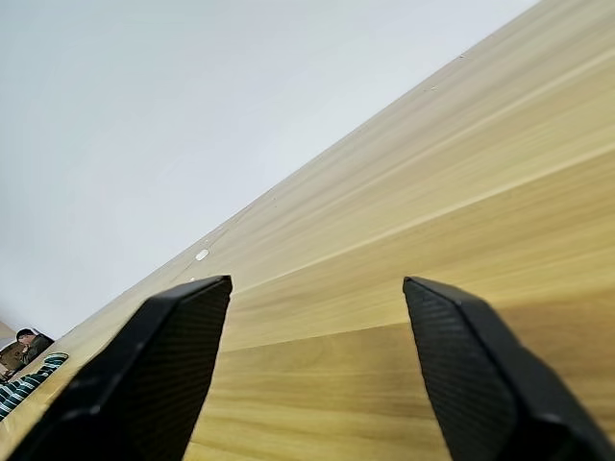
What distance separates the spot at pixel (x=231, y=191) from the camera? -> It's 0.647 meters away.
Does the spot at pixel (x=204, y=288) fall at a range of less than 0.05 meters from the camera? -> no
